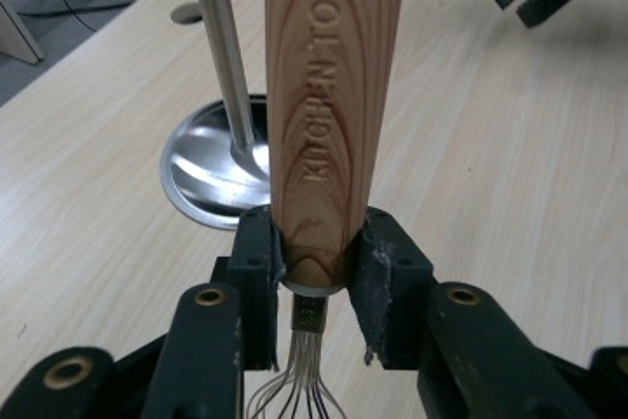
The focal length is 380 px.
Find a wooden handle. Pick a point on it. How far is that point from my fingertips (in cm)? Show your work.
Where the fingertips would meet: at (315, 234), depth ≈ 11.4 cm
Wooden handle: at (330, 35), depth ≈ 7.1 cm
Forward = object depth - fingertip depth = 7.1 - 11.4 = -4.3 cm
Right of the fingertips ≈ -0.1 cm
Down from the fingertips ≈ -4.0 cm
Straight-line distance = √(forward² + right² + down²) = √((-4.3)² + (-0.1)² + (-4.0)²) = 5.9 cm
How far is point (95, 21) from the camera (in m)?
1.67
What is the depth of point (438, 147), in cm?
31.6
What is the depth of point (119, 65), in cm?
40.7
